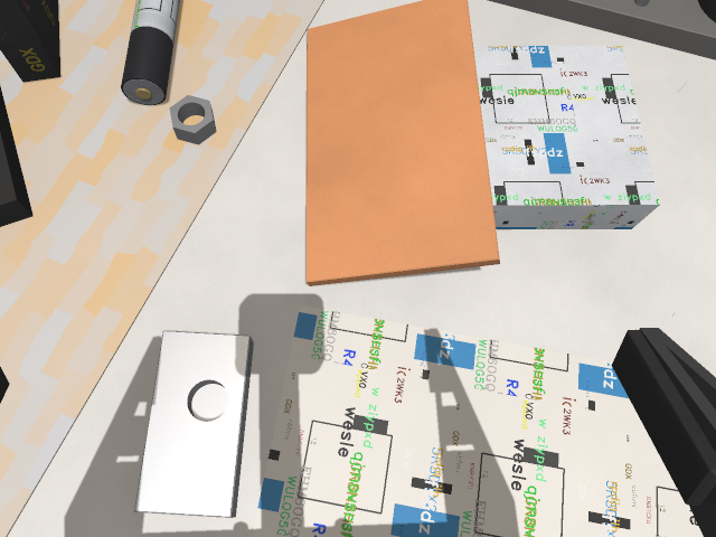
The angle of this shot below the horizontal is 68°.
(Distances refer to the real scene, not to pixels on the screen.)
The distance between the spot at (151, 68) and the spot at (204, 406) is 6 in.
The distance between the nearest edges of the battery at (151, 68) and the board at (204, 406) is 5 in.
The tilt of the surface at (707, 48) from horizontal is 90°.
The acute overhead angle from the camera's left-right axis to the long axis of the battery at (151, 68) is 90°.
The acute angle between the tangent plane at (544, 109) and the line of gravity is 90°.
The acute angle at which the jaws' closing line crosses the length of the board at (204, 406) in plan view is 85°.
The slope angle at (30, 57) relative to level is 90°.
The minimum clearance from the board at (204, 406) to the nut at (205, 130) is 4 in.
